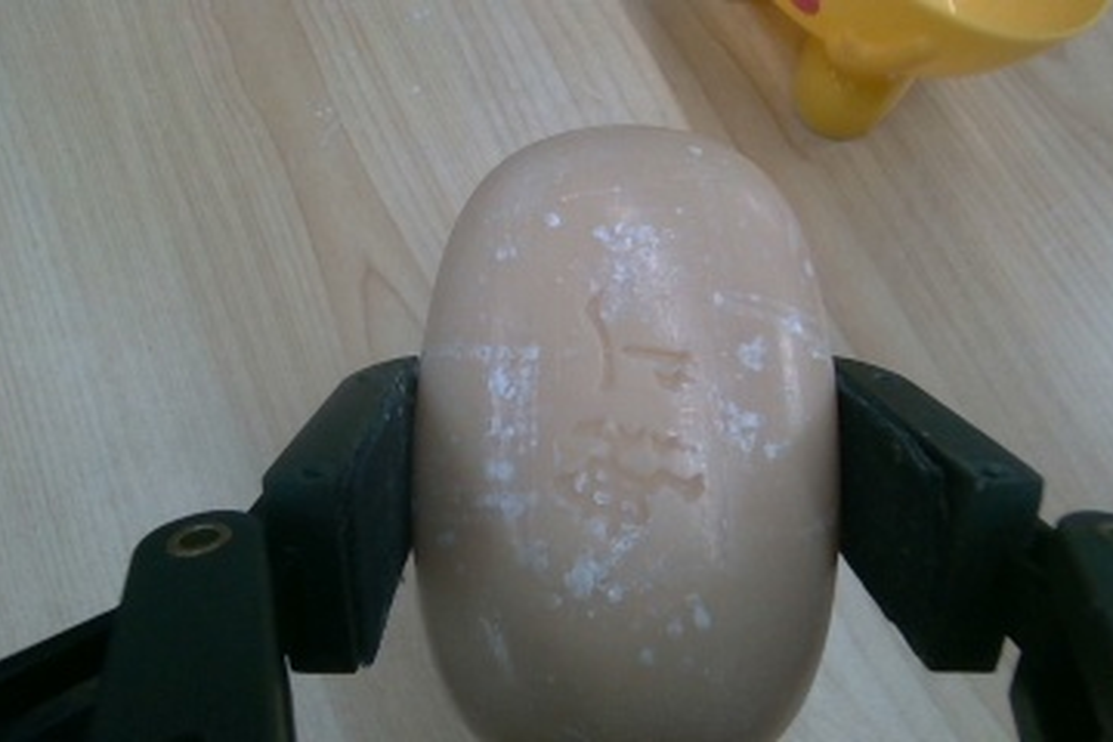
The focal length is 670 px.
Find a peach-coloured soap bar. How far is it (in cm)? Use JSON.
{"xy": [626, 456], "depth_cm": 6.8}
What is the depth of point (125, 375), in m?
0.17
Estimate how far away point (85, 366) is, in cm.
17.3
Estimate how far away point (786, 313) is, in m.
0.07
